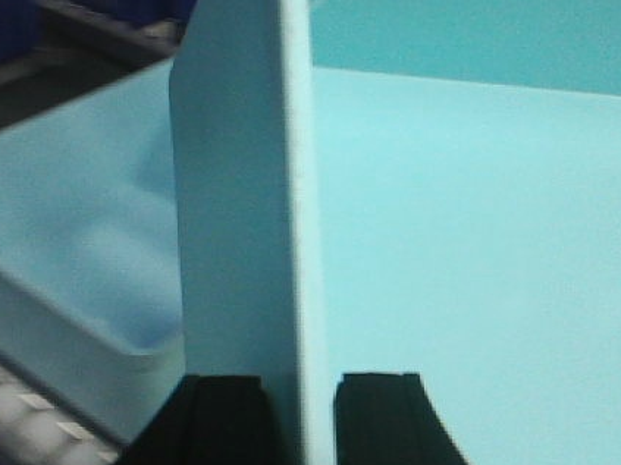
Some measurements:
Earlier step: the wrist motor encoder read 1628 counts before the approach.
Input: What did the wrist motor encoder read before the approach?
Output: The wrist motor encoder read 1628 counts.
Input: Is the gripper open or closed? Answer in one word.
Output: Open
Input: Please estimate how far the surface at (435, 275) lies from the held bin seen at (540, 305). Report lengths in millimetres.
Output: 36 millimeters
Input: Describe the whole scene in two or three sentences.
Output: A pale blue-green plastic surface fills most of the right side of the view, with an upright edge running down the middle. Two black gripper fingers reach in from the bottom, one on each side of that edge. On the left is a blurry light blue tray-like shape, with darker clutter behind it.
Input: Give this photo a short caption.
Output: Close-up of pale blue plastic between gripper fingers
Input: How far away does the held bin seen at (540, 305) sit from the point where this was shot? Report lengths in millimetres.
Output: 233 millimeters
